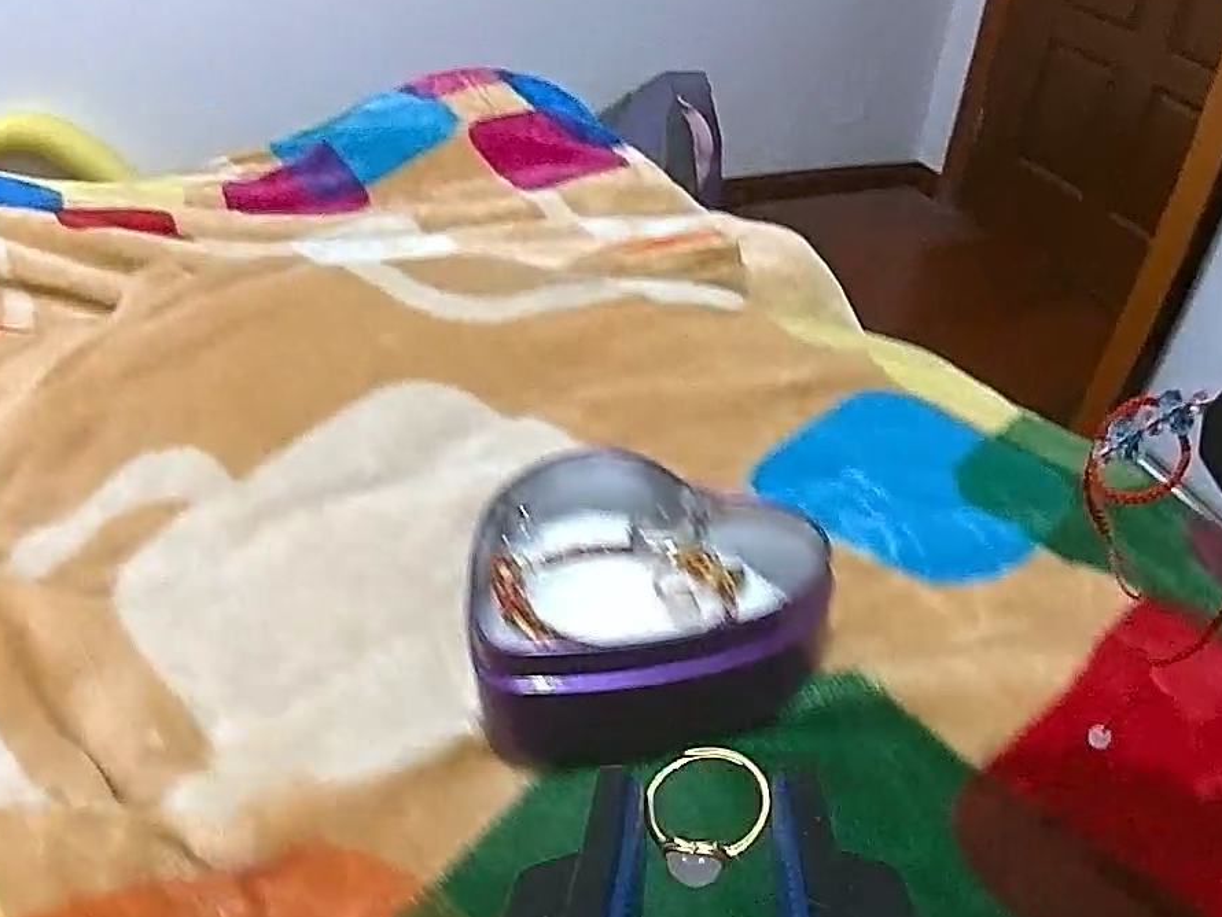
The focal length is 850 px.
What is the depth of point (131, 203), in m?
0.512
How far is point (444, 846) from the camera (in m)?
0.193
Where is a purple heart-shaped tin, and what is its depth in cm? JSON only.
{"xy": [622, 696], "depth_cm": 19.7}
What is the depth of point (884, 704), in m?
0.228
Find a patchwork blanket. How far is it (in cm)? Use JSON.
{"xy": [103, 684], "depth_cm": 20.5}
